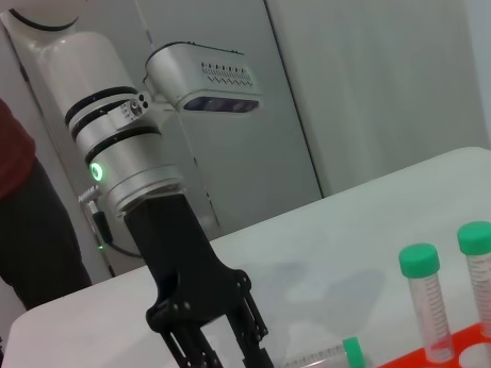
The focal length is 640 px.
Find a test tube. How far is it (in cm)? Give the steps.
Location: (419, 260)
Edges: (415, 245), (444, 361)
Size in the image = √((444 - 415)² + (361 - 245)²) = 120 px
Physical size ≈ 7.0 cm
Depth = focal length × physical size / size in the image = 640 × 7.0 / 120 = 37.3 cm
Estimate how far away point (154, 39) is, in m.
2.112
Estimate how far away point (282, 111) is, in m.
2.313
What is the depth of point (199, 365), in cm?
45.1
